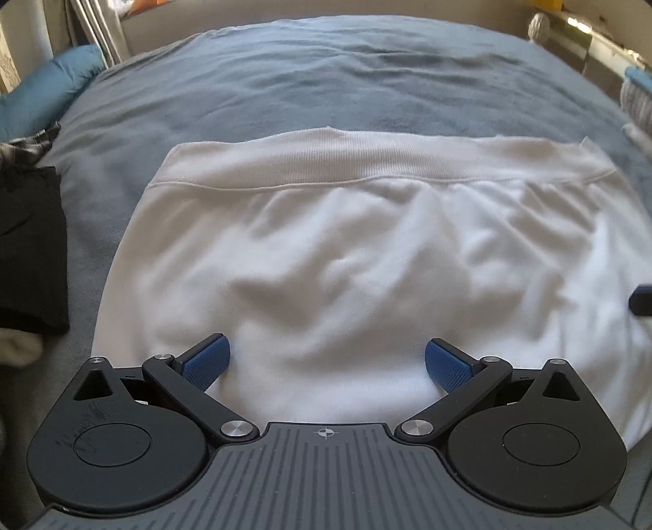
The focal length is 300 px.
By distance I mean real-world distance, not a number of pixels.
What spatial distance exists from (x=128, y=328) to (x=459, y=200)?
233 millimetres

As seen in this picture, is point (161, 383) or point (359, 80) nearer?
point (161, 383)

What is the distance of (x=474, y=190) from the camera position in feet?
0.67

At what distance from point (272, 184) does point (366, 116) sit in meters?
0.15

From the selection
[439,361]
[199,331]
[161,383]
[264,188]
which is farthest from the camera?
[264,188]

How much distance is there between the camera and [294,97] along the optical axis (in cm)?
32.3

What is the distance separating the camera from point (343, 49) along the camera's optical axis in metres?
0.43

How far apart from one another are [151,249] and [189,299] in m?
0.05

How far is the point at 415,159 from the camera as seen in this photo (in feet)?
0.72

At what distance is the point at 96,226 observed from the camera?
232 mm

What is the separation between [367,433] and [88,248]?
0.933ft

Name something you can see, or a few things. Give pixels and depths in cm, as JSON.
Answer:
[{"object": "grey-blue bed", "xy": [326, 73], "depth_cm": 35.6}, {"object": "white garment", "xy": [346, 245], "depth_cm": 18.1}]

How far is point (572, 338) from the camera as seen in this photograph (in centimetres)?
13.9

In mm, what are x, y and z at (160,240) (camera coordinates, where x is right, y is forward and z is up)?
(-114, 187, 19)

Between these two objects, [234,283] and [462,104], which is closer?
[234,283]

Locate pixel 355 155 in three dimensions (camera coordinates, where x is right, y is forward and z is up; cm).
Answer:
(2.2, 21.9, 8.5)

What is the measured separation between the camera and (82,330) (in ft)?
0.58

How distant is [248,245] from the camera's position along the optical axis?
0.19 meters
